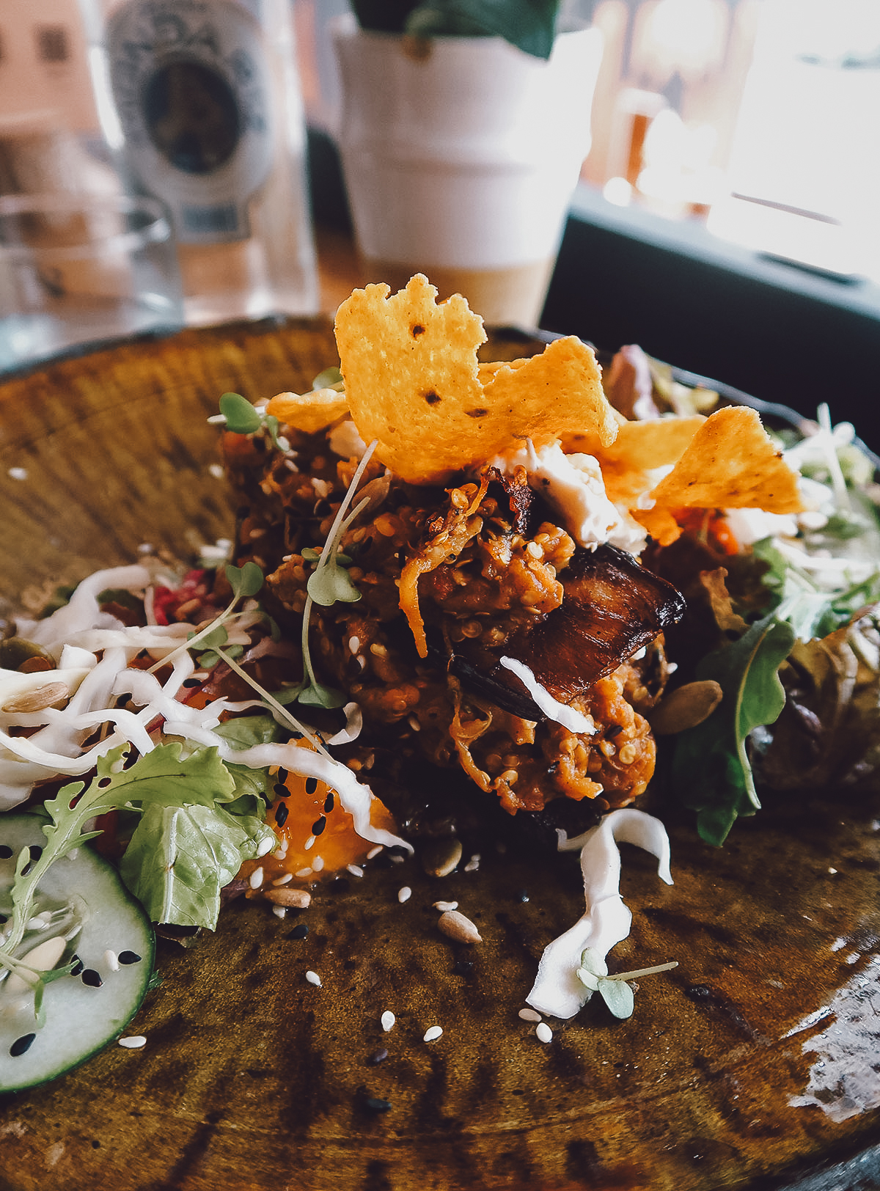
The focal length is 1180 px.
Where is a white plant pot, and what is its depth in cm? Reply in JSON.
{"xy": [465, 161], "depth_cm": 46.1}
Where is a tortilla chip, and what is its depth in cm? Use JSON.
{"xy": [452, 389], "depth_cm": 25.6}
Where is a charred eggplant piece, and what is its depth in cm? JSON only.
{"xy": [593, 622], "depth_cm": 27.4}
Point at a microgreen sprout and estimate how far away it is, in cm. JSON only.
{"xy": [330, 587], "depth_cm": 27.5}
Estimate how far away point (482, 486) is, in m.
0.266
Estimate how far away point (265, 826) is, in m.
0.277
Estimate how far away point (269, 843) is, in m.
0.277
